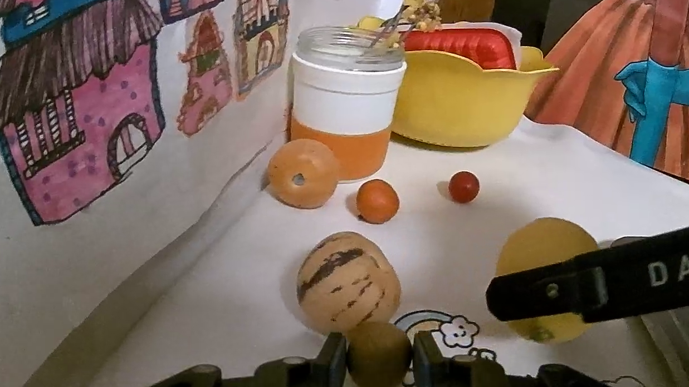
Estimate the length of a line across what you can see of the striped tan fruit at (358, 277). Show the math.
True size ≈ 4.6 cm
Edges: (297, 294), (392, 269)
Apparent size = √((392 - 297)² + (294 - 269)²) = 98 px
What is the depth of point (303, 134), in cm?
29.4
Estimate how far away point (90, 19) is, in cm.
10.0
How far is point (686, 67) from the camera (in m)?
0.579
